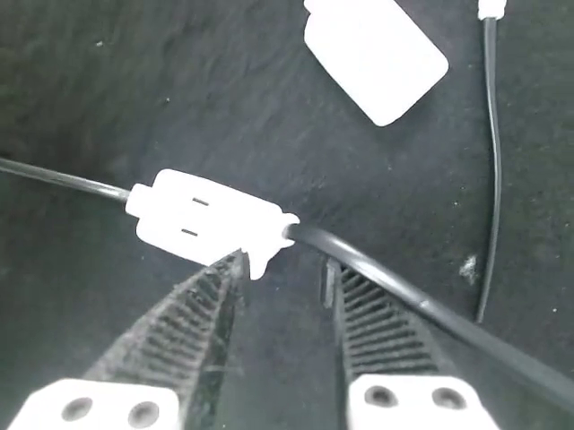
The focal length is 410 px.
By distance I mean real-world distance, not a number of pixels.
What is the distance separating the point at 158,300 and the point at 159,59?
0.322 feet

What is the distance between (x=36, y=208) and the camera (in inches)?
6.51

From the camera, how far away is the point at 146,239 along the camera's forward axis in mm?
156

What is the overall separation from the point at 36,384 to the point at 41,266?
52mm

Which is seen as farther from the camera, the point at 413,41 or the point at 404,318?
the point at 413,41

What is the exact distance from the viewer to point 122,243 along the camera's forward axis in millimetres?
169

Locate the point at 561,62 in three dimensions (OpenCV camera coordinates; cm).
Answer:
(11.7, -6.2, 17.0)

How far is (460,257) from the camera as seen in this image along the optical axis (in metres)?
0.18

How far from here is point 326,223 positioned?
0.566ft

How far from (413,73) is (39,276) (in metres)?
0.17

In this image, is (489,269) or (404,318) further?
(489,269)

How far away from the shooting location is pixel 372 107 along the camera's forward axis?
15.9cm

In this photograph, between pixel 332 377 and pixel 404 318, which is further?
pixel 332 377

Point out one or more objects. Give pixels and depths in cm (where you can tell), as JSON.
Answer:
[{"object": "thin cord", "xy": [491, 134]}, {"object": "thicker cable", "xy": [404, 291]}, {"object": "white outlet socket", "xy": [201, 223], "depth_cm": 15.1}]

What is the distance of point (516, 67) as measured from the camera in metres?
0.17

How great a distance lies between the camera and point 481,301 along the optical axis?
0.18m

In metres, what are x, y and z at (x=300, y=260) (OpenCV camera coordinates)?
(0.008, 0.022, 0.174)

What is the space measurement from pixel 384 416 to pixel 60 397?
0.190 feet
